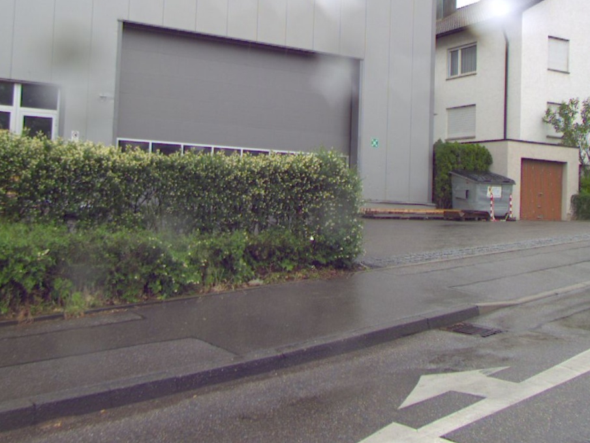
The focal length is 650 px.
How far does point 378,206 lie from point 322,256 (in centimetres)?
1188

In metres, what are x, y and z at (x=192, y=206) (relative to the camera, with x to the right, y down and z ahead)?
(-1.30, -0.18, 8.13)

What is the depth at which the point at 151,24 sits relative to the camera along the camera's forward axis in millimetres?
17596

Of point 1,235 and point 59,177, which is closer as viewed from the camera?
point 1,235

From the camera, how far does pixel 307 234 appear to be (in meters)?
8.78

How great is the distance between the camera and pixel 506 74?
27943 millimetres

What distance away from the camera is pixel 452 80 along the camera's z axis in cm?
3061

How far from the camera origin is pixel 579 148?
25.1 meters

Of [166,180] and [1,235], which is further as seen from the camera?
[166,180]

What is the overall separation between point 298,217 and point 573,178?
62.7ft

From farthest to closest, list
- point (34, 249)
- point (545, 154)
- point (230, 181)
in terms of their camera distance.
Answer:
1. point (545, 154)
2. point (230, 181)
3. point (34, 249)

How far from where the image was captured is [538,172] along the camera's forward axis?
24418 mm

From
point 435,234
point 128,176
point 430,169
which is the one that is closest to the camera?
point 128,176

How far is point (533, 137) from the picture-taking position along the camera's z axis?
27491 millimetres

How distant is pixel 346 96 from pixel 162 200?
14.2m

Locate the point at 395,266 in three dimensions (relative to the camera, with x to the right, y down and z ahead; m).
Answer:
(1.42, 0.61, 9.62)

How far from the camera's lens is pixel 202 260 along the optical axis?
7.44m

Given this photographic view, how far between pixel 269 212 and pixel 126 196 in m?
1.92

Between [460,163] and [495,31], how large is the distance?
858cm

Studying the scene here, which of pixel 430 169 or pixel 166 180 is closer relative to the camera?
pixel 166 180

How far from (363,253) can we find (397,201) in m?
11.7

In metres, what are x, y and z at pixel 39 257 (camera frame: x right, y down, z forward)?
(-2.39, 0.33, 5.91)

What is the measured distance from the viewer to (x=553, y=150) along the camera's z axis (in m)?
24.4
